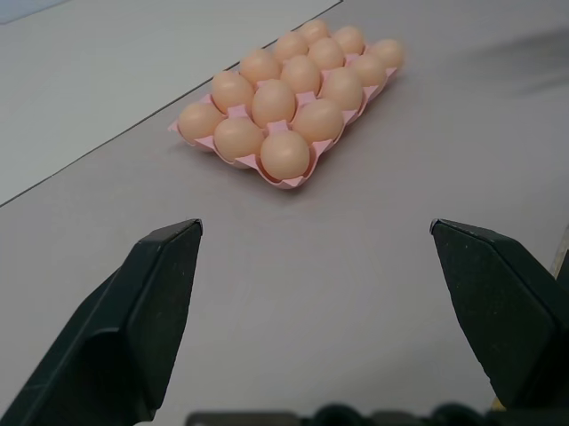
Q1. Are the camera and the spot at pixel (x=326, y=165) separated by more than 30 inches?
A1. No.

Q2. Is the spot at pixel (x=23, y=69) more remote from the camera than the spot at pixel (x=298, y=248)?
A2. Yes.

Q3. The spot at pixel (x=106, y=328) or the spot at pixel (x=26, y=330), farther from camera? Answer in a sentence.
A3. Looking at the spot at pixel (x=106, y=328) and the spot at pixel (x=26, y=330), the one further back is the spot at pixel (x=26, y=330).

Q4. So which is further, the spot at pixel (x=326, y=54) or the spot at pixel (x=543, y=310)? Answer in a sentence.
A4. Checking the spot at pixel (x=326, y=54) against the spot at pixel (x=543, y=310), the farther from the camera turns out to be the spot at pixel (x=326, y=54).

